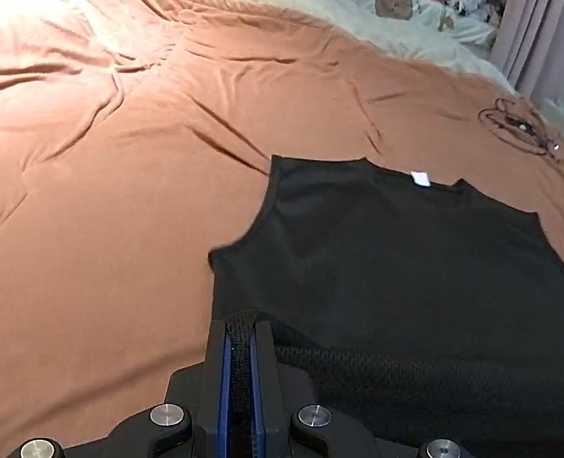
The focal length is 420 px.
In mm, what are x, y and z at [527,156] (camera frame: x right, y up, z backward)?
(574, 162, -833)

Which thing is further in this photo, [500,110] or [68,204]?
[500,110]

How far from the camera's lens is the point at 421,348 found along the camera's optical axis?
1.069 ft

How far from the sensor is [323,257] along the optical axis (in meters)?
0.385

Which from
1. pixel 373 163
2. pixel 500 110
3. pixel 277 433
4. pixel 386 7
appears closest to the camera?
pixel 277 433

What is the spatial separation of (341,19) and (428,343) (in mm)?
1027

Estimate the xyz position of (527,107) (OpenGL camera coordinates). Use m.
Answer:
(0.765, 0.363, -1.079)

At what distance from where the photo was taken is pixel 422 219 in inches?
18.89

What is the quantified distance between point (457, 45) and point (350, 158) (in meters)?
0.994

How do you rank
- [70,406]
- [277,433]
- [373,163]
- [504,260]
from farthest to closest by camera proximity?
[373,163], [504,260], [70,406], [277,433]

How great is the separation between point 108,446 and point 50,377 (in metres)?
0.202

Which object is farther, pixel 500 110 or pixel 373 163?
pixel 500 110

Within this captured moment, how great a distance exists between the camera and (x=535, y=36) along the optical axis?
1503 mm

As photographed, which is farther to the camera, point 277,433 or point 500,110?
point 500,110

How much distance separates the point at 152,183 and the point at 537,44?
190.6 cm

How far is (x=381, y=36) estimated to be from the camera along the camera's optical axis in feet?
3.688

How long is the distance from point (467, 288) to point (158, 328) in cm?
30.8

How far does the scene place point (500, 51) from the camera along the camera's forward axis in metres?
1.588

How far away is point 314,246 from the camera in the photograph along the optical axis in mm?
394

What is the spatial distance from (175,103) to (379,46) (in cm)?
77.2

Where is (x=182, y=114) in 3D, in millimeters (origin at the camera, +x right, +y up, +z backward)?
(-138, 162, -556)

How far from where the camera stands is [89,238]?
329 millimetres

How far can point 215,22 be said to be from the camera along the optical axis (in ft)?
3.048
